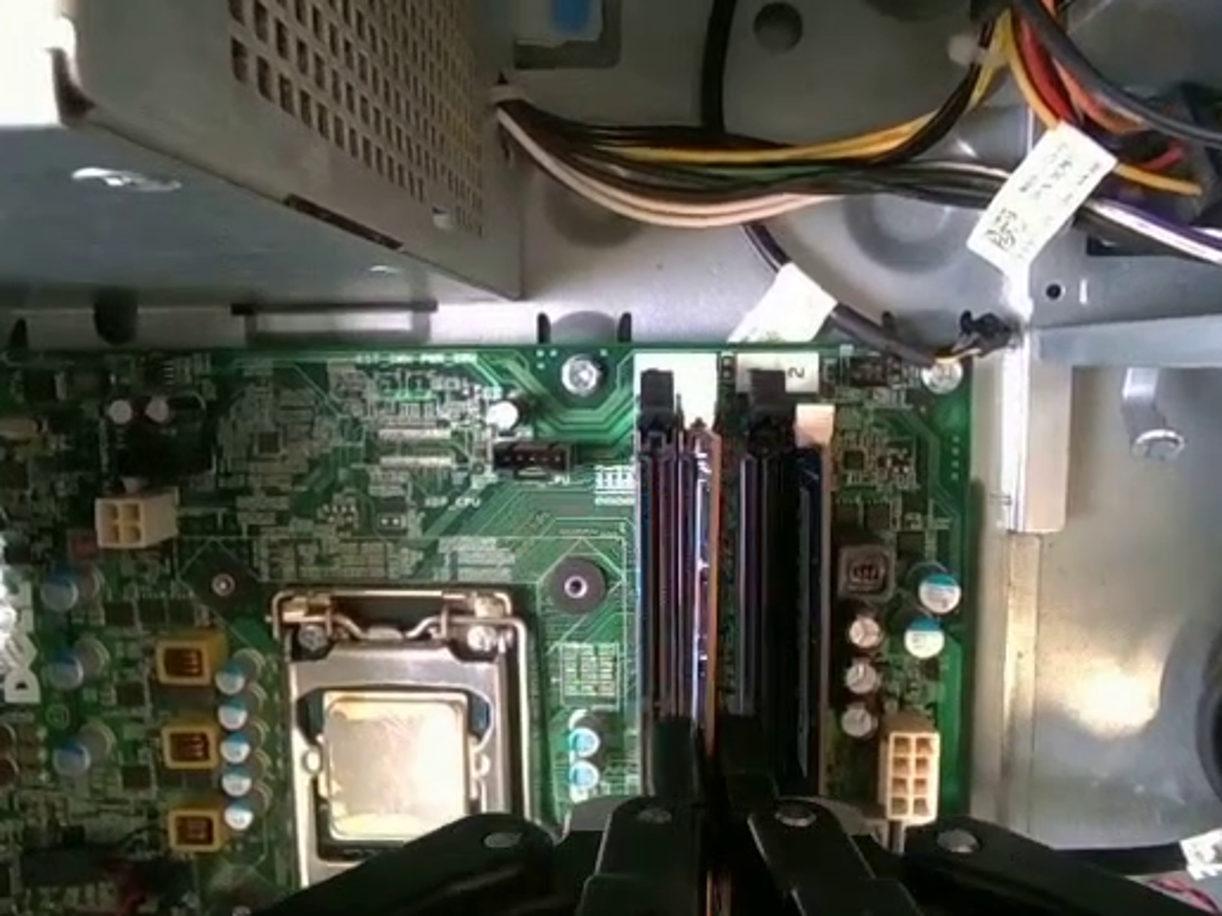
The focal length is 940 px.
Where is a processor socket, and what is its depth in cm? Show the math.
Pixel: (406, 677)
Endpoints: (290, 739), (524, 715)
Apparent size = sqrt((524 - 290)^2 + (739 - 715)^2) = 235 px
True size ≈ 4.9 cm
Depth = focal length * true size / apparent size = 940 * 4.9 / 235 = 19.6 cm
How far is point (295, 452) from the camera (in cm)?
19.4
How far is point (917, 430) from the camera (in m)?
0.19
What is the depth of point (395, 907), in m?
0.09
